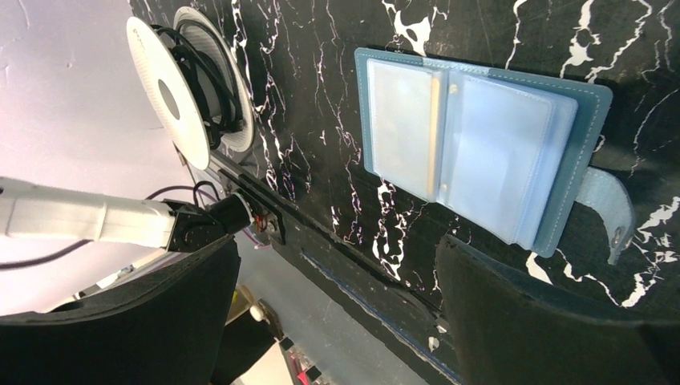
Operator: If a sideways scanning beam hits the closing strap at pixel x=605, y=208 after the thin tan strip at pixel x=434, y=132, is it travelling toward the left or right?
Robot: Right
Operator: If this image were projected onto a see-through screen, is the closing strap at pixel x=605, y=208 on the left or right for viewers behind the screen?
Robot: Left
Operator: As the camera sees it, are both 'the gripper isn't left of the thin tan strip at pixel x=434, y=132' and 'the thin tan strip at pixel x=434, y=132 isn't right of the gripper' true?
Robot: No
